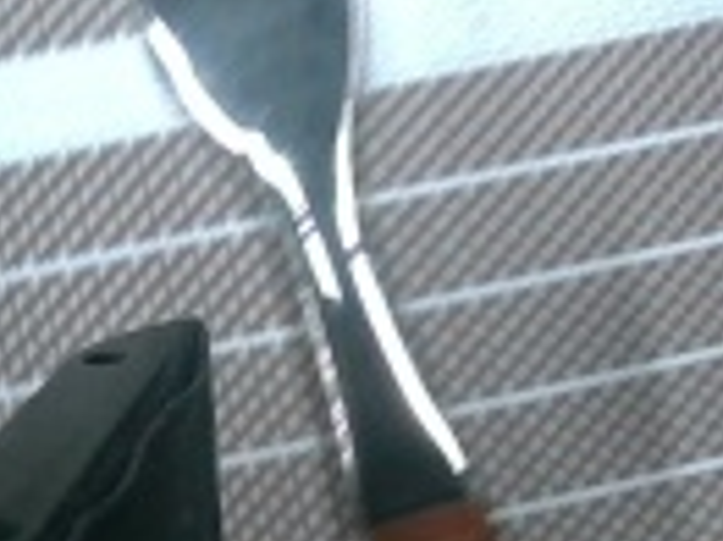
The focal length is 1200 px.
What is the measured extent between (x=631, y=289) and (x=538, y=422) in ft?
0.062

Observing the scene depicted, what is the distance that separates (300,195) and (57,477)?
0.067 metres

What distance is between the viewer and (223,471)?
0.139 metres

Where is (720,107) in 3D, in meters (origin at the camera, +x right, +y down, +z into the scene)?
(0.042, -0.019, 0.137)

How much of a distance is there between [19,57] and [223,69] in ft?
0.074

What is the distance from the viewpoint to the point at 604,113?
0.137 m

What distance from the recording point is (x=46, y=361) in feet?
0.457

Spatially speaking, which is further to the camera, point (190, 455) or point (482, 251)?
point (482, 251)

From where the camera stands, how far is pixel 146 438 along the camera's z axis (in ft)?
0.276

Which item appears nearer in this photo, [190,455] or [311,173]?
[190,455]

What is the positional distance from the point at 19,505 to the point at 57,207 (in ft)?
0.232

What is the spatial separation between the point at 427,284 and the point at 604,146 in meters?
0.026

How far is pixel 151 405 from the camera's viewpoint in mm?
88

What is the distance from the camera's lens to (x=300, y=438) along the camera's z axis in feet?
0.455

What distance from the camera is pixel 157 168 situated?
13.9 centimetres

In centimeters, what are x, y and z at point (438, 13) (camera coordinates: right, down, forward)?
(0.9, -2.9, 13.8)

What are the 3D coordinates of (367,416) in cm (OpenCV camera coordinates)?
(0.1, 1.7, 13.6)

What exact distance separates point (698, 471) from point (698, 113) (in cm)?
4.2

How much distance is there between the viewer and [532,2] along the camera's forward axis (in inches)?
5.41

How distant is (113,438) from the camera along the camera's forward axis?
0.081 meters

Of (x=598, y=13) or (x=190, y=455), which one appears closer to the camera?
(x=190, y=455)
